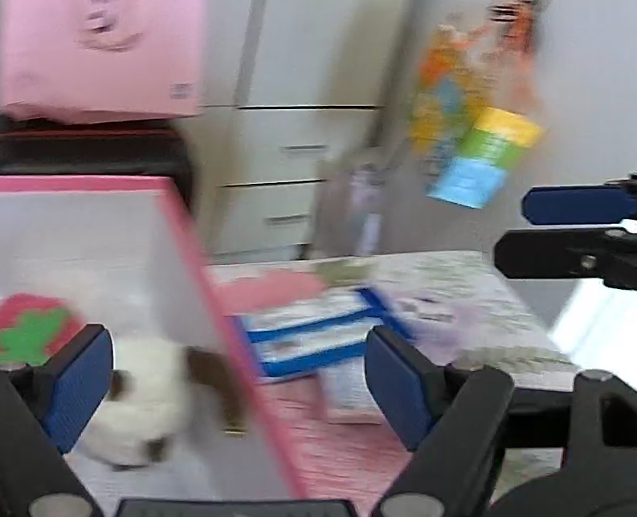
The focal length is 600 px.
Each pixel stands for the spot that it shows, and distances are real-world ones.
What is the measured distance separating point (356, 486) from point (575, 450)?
32.4cm

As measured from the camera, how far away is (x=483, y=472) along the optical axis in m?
0.077

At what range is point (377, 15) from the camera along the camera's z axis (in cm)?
117.3

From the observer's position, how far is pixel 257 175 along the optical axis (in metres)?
1.283

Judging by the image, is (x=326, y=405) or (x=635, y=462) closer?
(x=635, y=462)

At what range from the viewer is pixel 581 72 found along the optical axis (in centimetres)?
83.7

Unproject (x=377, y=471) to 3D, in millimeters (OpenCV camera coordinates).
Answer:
(43, 145, 390)

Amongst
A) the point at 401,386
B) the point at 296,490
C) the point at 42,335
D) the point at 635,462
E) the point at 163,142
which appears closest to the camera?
the point at 635,462

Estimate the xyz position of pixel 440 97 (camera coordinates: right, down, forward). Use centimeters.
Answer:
(21.5, -27.2, 99.6)

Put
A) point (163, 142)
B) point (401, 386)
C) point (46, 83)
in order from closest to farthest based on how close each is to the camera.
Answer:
point (401, 386)
point (46, 83)
point (163, 142)

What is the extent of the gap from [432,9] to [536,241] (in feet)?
3.560

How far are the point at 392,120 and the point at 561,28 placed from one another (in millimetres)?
507

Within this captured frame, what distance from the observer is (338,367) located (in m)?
0.429

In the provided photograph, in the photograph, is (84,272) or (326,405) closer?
(84,272)

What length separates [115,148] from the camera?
34.50 inches

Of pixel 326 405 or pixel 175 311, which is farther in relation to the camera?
pixel 326 405

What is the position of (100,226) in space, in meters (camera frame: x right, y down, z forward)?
(-0.151, -0.021, 0.398)

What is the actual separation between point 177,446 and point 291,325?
0.412ft

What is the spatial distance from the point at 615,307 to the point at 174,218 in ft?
2.744

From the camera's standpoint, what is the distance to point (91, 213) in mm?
388

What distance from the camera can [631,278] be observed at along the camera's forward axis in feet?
0.576

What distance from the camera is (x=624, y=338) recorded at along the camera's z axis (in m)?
1.027

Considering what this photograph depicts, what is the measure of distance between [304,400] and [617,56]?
695 mm
